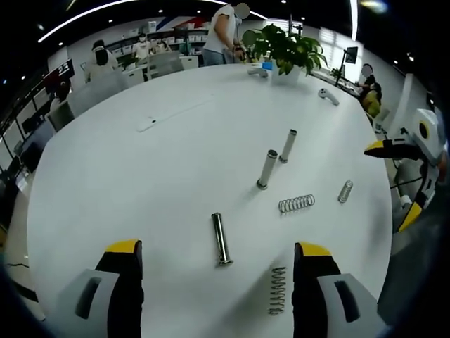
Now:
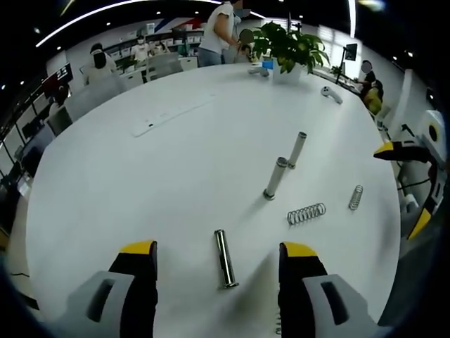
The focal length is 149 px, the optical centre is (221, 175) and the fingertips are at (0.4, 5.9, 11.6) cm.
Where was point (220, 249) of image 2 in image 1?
[217, 229]
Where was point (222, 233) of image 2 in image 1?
[219, 216]
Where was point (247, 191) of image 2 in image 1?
[241, 182]
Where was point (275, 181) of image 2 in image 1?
[268, 172]
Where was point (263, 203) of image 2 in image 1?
[256, 192]
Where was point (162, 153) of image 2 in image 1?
[164, 147]
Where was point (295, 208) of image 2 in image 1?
[286, 198]
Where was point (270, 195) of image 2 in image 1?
[263, 185]
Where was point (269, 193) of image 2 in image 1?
[262, 183]
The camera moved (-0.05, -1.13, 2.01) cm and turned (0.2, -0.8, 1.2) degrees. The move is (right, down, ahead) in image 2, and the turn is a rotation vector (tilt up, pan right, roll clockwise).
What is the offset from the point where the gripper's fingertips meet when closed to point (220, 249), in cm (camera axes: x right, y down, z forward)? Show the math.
In image 1: (217, 229)
Lens distortion: too large to triangulate
Depth ≈ 12.7 cm
Right of the camera ≈ -0.1 cm
Down from the camera ≈ 6.9 cm
Offset = (right, down, depth) - fingertips = (-0.1, 6.9, 12.7) - (0.4, 5.9, 11.6) = (-0.5, 1.0, 1.1) cm
Would closing now pinch that exact spot? maybe
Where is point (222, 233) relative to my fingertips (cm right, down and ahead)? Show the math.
In image 1: (219, 216)
Lens distortion: too large to triangulate
Depth ≈ 13.8 cm
Right of the camera ≈ 0.1 cm
Down from the camera ≈ 5.7 cm
Offset = (right, down, depth) - fingertips = (0.1, 5.7, 13.8) - (0.4, 5.9, 11.6) = (-0.3, -0.2, 2.2) cm
Would closing now pinch that exact spot? no
